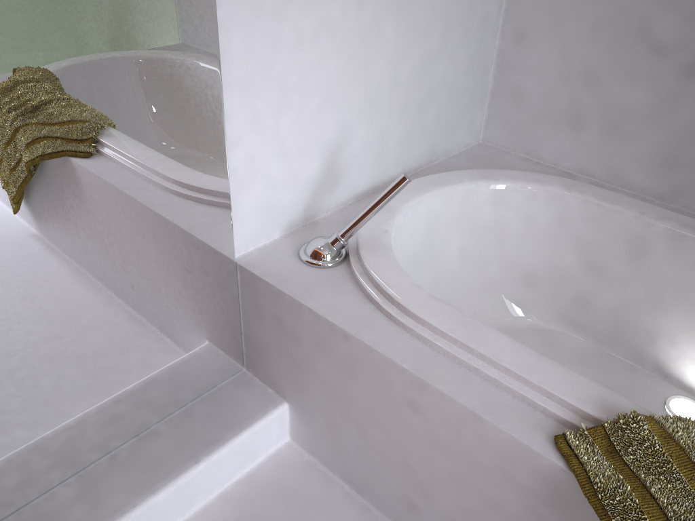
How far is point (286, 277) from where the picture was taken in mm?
1314

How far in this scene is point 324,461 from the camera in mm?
1430

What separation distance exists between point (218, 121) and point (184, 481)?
75cm

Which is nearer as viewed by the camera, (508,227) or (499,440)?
(499,440)

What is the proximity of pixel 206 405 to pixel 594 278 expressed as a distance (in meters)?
1.10

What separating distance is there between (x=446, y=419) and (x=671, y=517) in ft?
1.21

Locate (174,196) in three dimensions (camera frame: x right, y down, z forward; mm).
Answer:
(-331, -123, 1152)

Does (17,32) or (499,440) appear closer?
(17,32)

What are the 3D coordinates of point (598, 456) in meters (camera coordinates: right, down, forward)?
(0.38, 0.30, 0.92)

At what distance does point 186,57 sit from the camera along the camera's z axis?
1.05 meters

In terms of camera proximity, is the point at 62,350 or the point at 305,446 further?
the point at 305,446

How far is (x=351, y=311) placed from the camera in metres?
1.22

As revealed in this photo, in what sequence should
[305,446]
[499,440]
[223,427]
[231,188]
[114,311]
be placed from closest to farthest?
1. [499,440]
2. [114,311]
3. [231,188]
4. [223,427]
5. [305,446]

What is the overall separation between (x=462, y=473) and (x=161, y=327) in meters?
0.67

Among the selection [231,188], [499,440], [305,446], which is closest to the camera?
[499,440]

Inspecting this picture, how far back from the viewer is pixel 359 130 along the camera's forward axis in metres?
1.52

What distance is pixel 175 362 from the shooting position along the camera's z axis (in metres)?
1.33

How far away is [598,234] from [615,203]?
3.7 inches

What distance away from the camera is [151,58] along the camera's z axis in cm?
100

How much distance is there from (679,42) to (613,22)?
0.18 m

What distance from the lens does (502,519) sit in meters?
1.07

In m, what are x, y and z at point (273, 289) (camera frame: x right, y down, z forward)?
(-0.16, 0.06, 1.29)

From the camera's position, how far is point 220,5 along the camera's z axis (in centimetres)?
108
